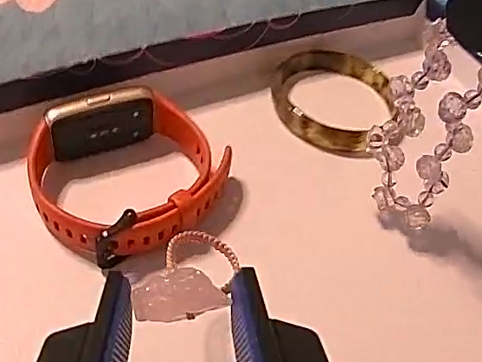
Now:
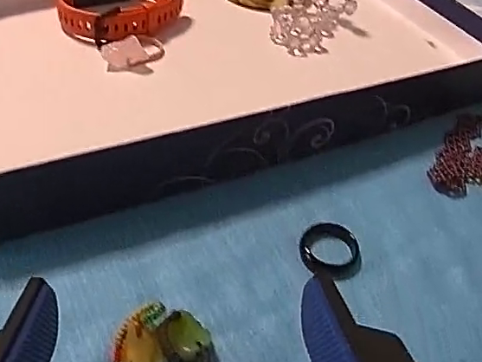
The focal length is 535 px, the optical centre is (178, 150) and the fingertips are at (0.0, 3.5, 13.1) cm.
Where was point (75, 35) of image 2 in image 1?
[66, 242]
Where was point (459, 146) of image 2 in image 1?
out of view
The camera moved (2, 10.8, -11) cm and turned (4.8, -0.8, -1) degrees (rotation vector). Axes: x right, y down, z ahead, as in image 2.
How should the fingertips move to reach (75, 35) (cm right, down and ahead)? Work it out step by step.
Same point in image 1: (66, 242)
Lens distortion: small
Without the rotation = (66, 242) rotated by (-4.8, 0.8, 1) degrees = (70, 287)
Disparity in y = 287 − 35 = 252 px
Pixels from centre = 287 − 150 = 137 px
Depth = (focal length × move down − pixels from centre × move ahead) / disparity = (535 × 10.8 − 137 × (-11)) / 252 = (5778 − (-1507)) / 252 = 7285 / 252 = 28.9 cm
Right of the camera ≈ -5.7 cm
Down from the camera ≈ -6.4 cm
From the fingertips = (right, down, depth) − fingertips = (-5.7, -6.4, 28.9) − (0.0, 3.5, 13.1) = (-5.7, -9.9, 15.8) cm
Between the fingers? no
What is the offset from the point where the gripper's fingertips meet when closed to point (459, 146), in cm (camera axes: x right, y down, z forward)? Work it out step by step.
Same point in image 1: out of view, so can't triangulate
Depth by eye ≈ 23.4 cm
Right of the camera ≈ 13.7 cm
Down from the camera ≈ -0.2 cm
From the fingertips = (right, down, depth) − fingertips = (13.7, -0.2, 23.4) − (0.0, 3.5, 13.1) = (13.7, -3.7, 10.3) cm
Between the fingers? no
